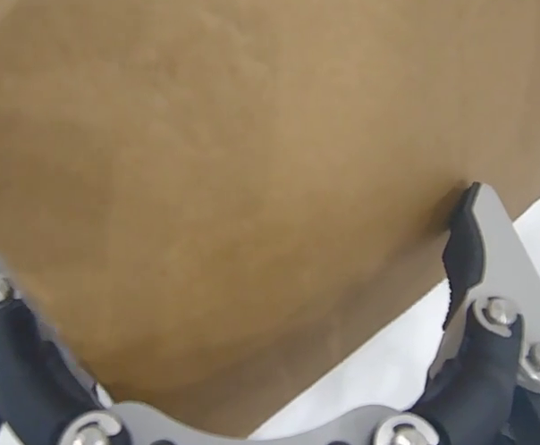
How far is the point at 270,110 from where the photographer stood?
7.0 centimetres

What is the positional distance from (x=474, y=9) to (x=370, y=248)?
60 millimetres

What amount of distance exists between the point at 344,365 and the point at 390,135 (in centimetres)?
17.6

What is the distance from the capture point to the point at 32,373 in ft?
0.233

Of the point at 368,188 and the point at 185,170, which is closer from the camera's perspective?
the point at 185,170

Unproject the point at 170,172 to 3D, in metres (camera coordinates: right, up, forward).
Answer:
(-0.015, 0.008, 0.064)

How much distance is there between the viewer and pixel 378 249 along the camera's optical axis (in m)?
0.110

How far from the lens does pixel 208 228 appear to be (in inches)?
2.92

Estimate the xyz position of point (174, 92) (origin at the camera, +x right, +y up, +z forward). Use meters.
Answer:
(-0.013, 0.018, 0.058)

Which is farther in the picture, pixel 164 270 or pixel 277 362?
pixel 277 362

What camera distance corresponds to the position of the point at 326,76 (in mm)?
74

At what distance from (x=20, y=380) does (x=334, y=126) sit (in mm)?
70

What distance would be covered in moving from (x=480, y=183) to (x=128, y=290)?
0.096m

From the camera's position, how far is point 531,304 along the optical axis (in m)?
0.092

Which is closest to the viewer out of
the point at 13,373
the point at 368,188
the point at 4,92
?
the point at 4,92

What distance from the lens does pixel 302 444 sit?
63 millimetres

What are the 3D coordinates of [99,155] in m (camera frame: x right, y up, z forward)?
(-0.023, 0.009, 0.057)

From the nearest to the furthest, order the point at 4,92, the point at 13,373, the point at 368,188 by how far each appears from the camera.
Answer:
the point at 4,92, the point at 13,373, the point at 368,188

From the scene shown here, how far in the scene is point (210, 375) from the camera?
9.4 cm

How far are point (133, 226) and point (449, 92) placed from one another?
0.077 m

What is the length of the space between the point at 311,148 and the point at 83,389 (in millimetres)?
58

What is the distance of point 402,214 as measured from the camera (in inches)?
4.30

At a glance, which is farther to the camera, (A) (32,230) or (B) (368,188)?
(B) (368,188)
